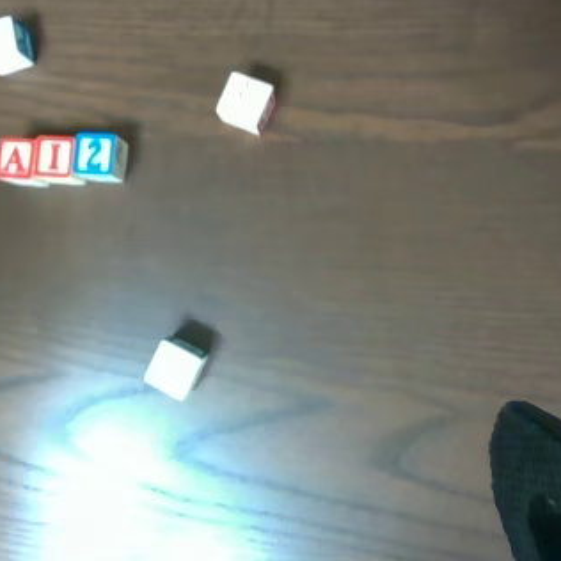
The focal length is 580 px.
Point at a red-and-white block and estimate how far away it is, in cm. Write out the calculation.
Location: (16, 158)
Opposite edges: (21, 139), (21, 183)
Size in the image = 183 − 139 = 44 px
Actual size ≈ 3.2 cm
Distance = focal length × actual size ÷ size in the image = 580 × 3.2 ÷ 44 = 42.2 cm
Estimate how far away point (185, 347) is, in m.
0.39
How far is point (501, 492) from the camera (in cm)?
9.3
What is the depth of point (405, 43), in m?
0.40
